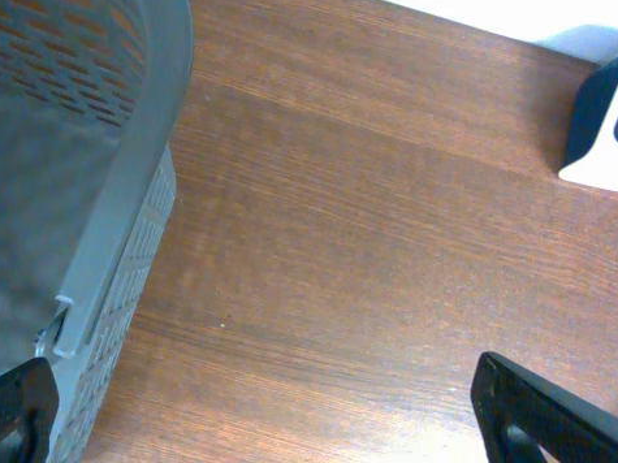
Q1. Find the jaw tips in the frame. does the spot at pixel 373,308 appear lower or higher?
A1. Higher

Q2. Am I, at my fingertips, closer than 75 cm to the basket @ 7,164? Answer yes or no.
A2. Yes

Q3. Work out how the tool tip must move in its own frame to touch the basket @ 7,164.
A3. 25.9 cm left, 5.2 cm down and 32.9 cm forward

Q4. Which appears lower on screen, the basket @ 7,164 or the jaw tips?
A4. The jaw tips

